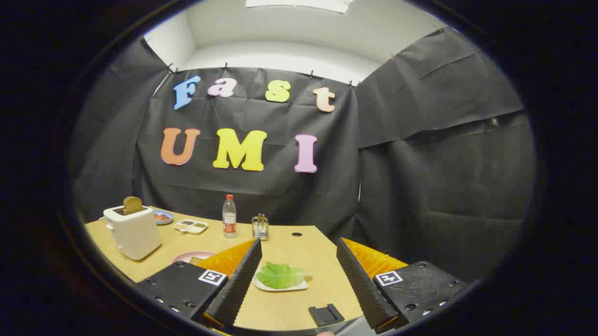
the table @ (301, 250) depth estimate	54.9 cm
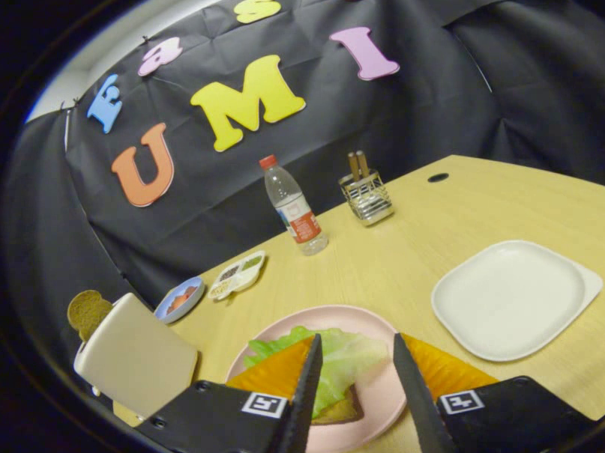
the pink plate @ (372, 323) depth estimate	20.6 cm
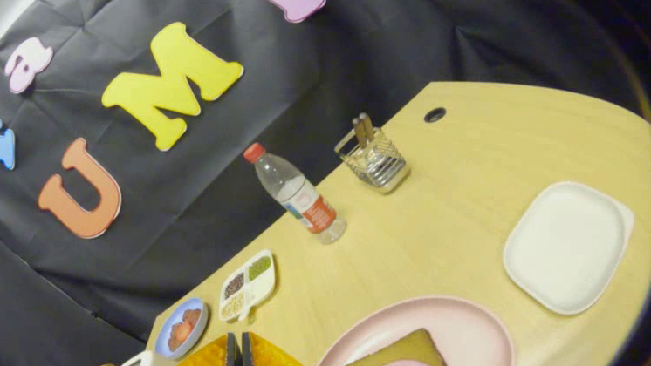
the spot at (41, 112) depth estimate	51.7 cm
